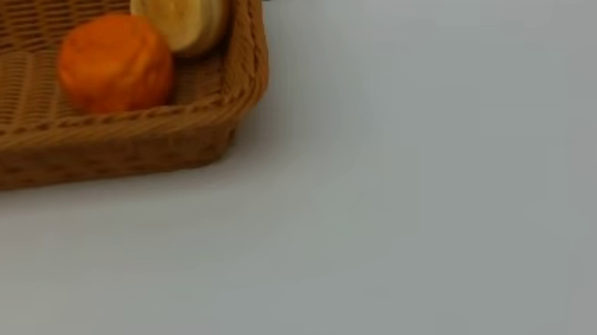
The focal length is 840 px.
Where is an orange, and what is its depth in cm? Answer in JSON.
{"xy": [114, 60], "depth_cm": 52.9}
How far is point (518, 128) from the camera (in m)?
0.553
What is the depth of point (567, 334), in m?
0.437
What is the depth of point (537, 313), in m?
0.448
